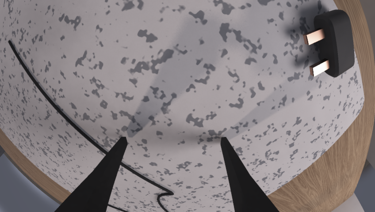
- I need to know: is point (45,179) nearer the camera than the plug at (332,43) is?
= no
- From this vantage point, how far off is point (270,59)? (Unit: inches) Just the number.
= 3.3
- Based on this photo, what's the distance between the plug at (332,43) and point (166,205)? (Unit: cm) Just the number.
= 23.5
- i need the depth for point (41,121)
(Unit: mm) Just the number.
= 113
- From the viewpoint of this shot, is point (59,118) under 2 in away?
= no
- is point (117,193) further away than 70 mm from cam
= yes
